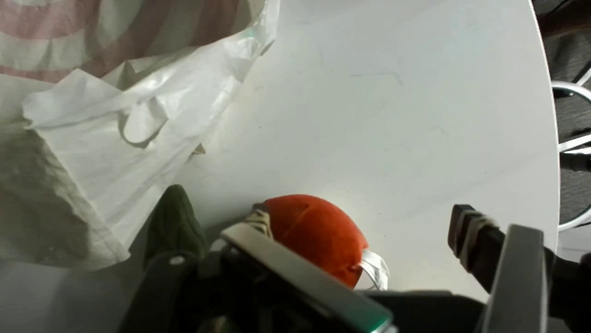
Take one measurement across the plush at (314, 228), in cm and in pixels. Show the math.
True size ≈ 8.9 cm
Opposite edges: (269, 199), (387, 275)
Apparent size = √((387 - 269)² + (275 - 199)²) = 140 px
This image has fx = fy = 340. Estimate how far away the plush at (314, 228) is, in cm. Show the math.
Depth = focal length × true size / apparent size = 340 × 8.9 / 140 = 21.6 cm
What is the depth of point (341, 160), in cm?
25.6
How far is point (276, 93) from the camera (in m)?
0.252
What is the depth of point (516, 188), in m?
0.261
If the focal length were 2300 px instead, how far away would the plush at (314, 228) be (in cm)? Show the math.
Depth = focal length × true size / apparent size = 2300 × 8.9 / 140 = 146.2 cm
